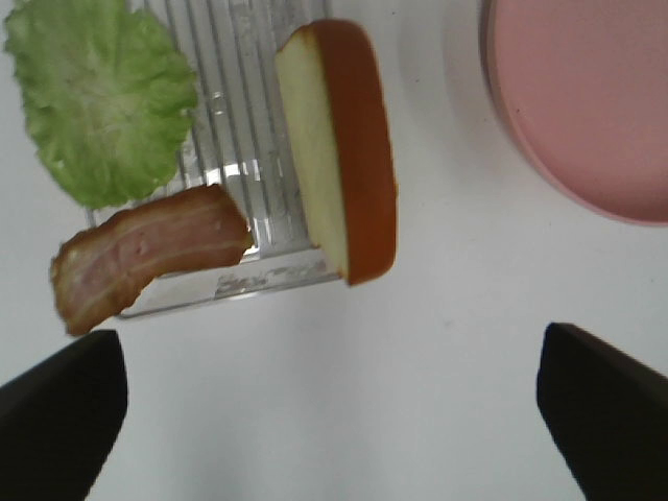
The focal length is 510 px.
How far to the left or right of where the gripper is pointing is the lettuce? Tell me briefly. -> About 11.4 centimetres left, I think.
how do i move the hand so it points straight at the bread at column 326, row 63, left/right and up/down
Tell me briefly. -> Roughly 0.1 centimetres left and 6.3 centimetres up.
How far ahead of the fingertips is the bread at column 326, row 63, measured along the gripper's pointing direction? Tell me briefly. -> Close to 8.2 centimetres.
